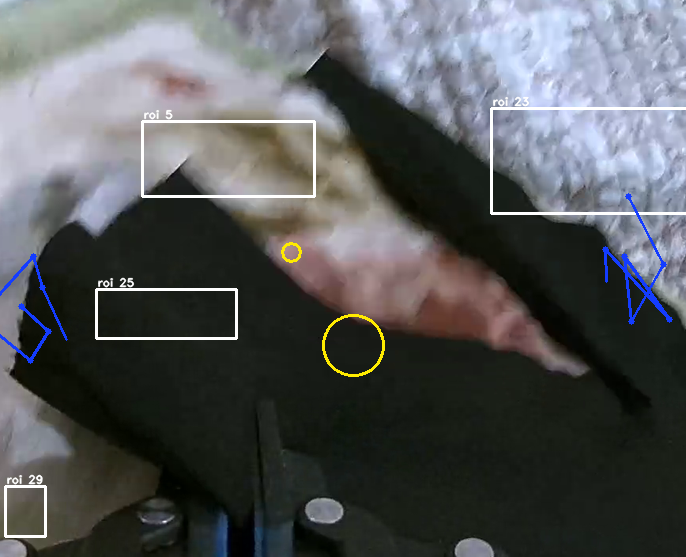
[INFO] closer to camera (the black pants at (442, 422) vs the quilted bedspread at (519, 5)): The black pants
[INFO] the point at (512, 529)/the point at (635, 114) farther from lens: The point at (635, 114)
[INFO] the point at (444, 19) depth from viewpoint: 42.8cm
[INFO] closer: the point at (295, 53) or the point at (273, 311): The point at (273, 311)
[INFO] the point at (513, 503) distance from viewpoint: 16.9cm
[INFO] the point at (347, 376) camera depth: 16.1cm
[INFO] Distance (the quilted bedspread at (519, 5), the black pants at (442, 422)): 44.6cm
